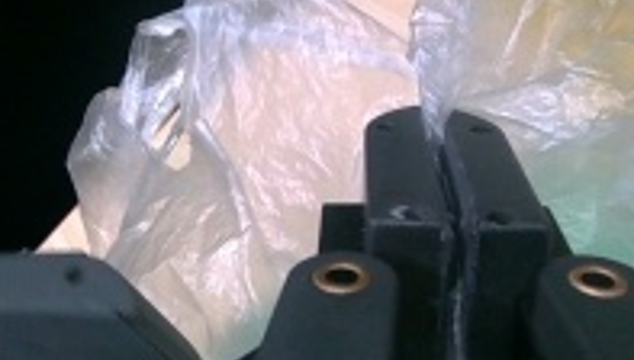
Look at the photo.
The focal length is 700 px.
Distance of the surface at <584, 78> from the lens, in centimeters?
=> 14.6
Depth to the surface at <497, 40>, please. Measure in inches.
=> 5.5
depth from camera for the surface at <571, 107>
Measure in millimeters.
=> 142
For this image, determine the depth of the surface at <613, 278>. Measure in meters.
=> 0.069
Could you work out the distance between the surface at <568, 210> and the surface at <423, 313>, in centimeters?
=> 7.1
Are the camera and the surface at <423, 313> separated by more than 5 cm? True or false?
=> True.
